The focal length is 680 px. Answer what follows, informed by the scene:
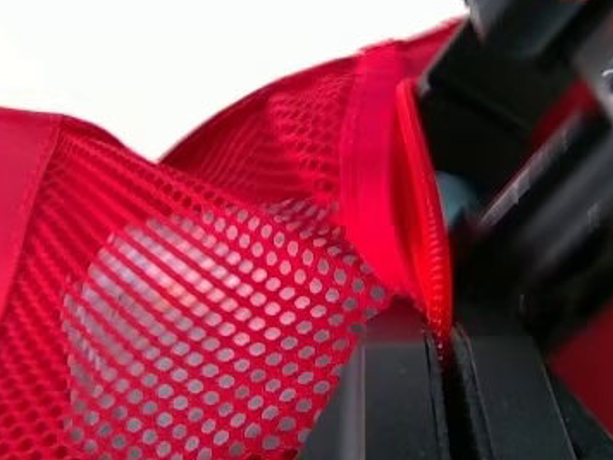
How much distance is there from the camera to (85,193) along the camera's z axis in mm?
163

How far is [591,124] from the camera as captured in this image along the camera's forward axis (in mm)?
105

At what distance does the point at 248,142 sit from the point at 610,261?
9.1 cm

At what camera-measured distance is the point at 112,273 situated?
14.7cm

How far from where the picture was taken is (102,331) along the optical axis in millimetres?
141

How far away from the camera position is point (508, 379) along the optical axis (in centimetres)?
6.8

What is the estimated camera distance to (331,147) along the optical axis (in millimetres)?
140

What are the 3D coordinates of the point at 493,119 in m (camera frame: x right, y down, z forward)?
(0.038, -0.022, 0.134)

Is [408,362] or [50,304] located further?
[50,304]

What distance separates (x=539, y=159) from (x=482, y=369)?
0.051 metres

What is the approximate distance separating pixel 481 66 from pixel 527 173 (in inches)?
1.09

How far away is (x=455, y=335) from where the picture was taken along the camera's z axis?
0.261ft

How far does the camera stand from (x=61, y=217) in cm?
16.1

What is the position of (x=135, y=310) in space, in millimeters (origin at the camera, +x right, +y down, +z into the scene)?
(-34, 17, 139)

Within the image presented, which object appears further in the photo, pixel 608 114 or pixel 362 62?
pixel 362 62

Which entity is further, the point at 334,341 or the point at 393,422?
the point at 334,341

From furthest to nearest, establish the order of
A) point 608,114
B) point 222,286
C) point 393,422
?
point 222,286, point 608,114, point 393,422

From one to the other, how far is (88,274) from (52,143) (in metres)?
0.039

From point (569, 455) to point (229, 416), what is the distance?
0.237ft

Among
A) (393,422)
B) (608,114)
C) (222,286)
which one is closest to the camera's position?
(393,422)

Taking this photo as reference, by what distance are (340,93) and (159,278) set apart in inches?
2.22

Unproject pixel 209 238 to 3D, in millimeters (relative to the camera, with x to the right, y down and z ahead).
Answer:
(-19, 2, 140)

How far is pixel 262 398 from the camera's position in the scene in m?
0.120
